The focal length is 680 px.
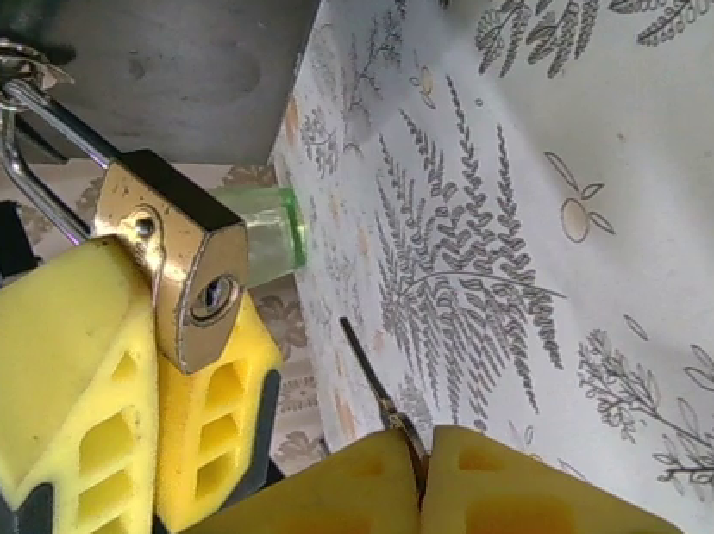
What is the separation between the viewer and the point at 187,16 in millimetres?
122

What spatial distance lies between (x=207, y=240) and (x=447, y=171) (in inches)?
3.25

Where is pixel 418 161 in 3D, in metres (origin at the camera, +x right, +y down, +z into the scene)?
(0.018, -0.031, 0.193)

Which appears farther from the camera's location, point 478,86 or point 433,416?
point 433,416

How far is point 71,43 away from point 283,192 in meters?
0.372

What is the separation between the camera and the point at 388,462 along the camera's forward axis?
8.2 centimetres

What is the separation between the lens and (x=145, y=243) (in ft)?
0.362

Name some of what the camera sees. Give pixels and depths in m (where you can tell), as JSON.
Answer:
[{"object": "keyhole", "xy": [212, 298], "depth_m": 0.112}, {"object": "brass padlock", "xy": [190, 255], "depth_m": 0.105}, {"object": "key", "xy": [371, 384]}]

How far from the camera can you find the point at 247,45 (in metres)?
0.137

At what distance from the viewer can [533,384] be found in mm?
144

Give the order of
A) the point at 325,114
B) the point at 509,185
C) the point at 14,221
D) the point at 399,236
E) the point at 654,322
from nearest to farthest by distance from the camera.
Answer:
the point at 654,322, the point at 509,185, the point at 14,221, the point at 399,236, the point at 325,114

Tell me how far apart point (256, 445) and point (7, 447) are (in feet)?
0.173

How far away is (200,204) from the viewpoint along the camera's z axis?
108mm

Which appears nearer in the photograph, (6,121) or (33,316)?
(33,316)

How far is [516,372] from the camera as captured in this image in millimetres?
153

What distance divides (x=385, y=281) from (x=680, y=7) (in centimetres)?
19.3

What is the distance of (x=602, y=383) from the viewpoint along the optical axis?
115 mm

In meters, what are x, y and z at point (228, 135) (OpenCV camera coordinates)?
(-0.037, -0.039, 0.197)
